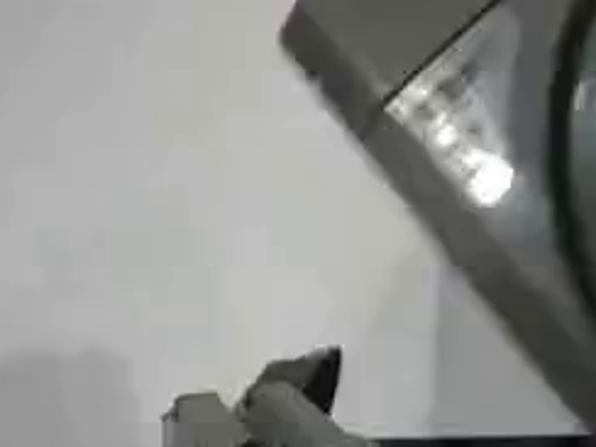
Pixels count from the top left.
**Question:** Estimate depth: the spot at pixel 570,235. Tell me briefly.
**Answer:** Its depth is about 63cm.

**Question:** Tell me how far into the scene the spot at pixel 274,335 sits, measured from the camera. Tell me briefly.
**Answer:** Roughly 156cm from the viewpoint.

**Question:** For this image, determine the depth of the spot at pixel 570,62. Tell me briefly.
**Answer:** It's roughly 64cm from the lens.

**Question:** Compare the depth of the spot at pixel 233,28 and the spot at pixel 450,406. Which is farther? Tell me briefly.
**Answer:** It's the spot at pixel 233,28.

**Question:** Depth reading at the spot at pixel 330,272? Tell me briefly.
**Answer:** The spot at pixel 330,272 sits about 153cm away.

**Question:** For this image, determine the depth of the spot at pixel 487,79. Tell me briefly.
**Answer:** Somewhere near 66cm.

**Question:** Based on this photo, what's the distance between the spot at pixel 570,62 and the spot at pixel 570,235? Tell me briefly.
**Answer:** 14cm or so.

